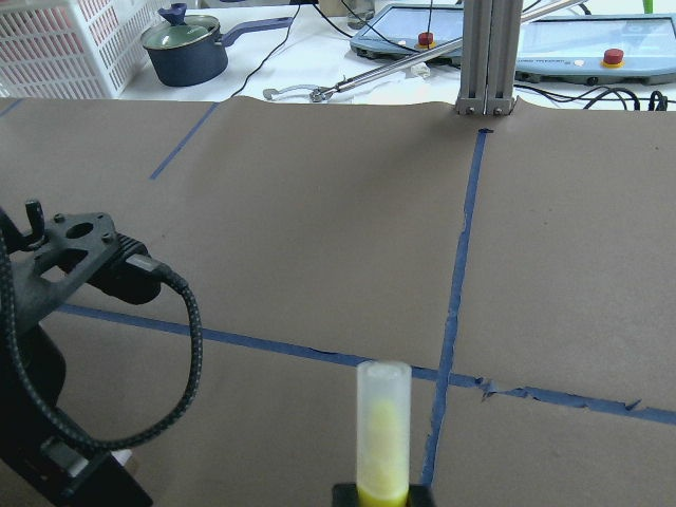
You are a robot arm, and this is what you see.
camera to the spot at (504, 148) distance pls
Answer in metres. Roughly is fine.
0.57
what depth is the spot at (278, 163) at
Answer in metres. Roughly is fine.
0.61
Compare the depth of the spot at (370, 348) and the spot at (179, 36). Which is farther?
spot at (179, 36)
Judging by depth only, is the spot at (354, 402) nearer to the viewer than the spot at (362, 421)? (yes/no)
no
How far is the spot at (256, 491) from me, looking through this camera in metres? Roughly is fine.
0.34
